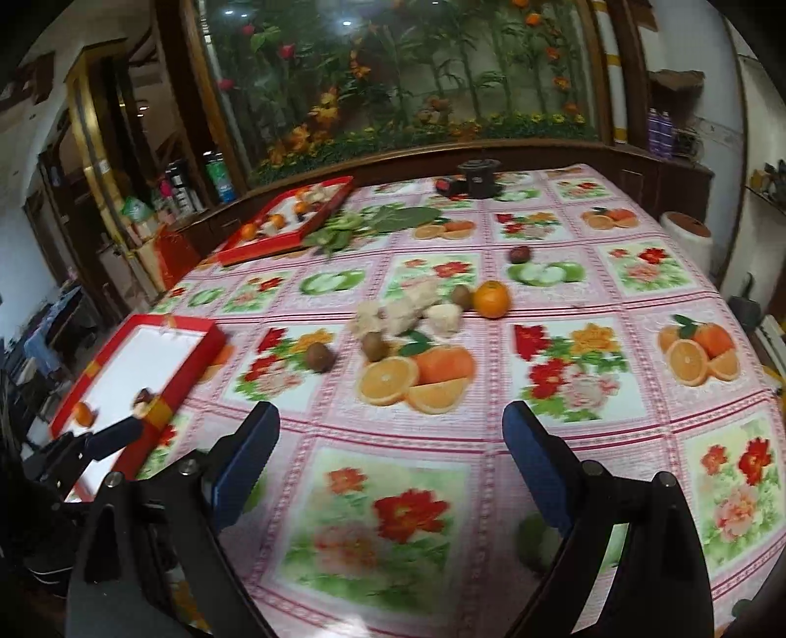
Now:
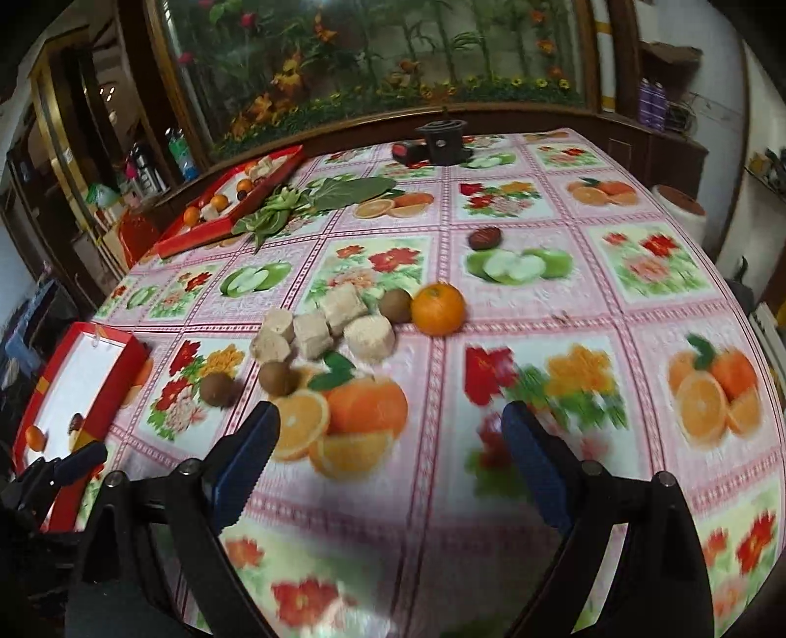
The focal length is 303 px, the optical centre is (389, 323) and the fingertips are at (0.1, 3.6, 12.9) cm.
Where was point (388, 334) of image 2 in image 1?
[459, 315]
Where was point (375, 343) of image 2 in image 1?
[452, 319]
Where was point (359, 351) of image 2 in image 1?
[440, 325]
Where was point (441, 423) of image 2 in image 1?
[502, 372]
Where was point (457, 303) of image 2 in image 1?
[505, 296]
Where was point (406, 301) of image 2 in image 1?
[468, 295]
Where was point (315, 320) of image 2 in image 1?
[402, 305]
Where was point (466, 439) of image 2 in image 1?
[520, 382]
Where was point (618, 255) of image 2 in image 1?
[621, 264]
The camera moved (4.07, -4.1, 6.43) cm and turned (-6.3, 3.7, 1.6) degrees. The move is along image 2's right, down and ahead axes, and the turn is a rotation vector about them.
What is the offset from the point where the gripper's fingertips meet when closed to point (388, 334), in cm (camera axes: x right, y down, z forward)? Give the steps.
In image 1: (459, 315)
Lens distortion: small
Without the rotation = (459, 315) rotated by (6.3, -3.7, -1.6) degrees = (438, 280)
Shift in y = 280 - 334 = -54 px
Pixels from centre = 280 - 323 = -43 px
Depth = (focal length * move down - pixels from centre * move ahead) / shift = (303 * (-4.1) - (-43) * 6.43) / (-54) = (-1242.3 - (-276.49)) / (-54) = -965.81 / (-54) = 17.9 cm
Right of the camera = (x - centre x) * depth / focal length = (388 - 389) * 17.9 / 303 = -0.1 cm
Down from the camera = (y - centre y) * depth / focal length = (334 - 323) * 17.9 / 303 = 0.6 cm
From the fingertips = (right, down, depth) - fingertips = (-0.1, 0.6, 17.9) - (0.1, 3.6, 12.9) = (-0.2, -3.0, 5.0) cm
Between the fingers? no
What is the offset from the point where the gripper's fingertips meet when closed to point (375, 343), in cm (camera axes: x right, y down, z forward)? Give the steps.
In image 1: (452, 319)
Lens distortion: small
Without the rotation = (452, 319) rotated by (6.3, -3.7, -1.6) degrees = (432, 284)
Shift in y = 284 - 343 = -59 px
Pixels from centre = 284 - 323 = -39 px
Depth = (focal length * move down - pixels from centre * move ahead) / shift = (303 * (-4.1) - (-39) * 6.43) / (-59) = (-1242.3 - (-250.77)) / (-59) = -991.53 / (-59) = 16.8 cm
Right of the camera = (x - centre x) * depth / focal length = (375 - 389) * 16.8 / 303 = -0.8 cm
Down from the camera = (y - centre y) * depth / focal length = (343 - 323) * 16.8 / 303 = 1.1 cm
From the fingertips = (right, down, depth) - fingertips = (-0.8, 1.1, 16.8) - (0.1, 3.6, 12.9) = (-0.9, -2.5, 3.9) cm
Between the fingers? no
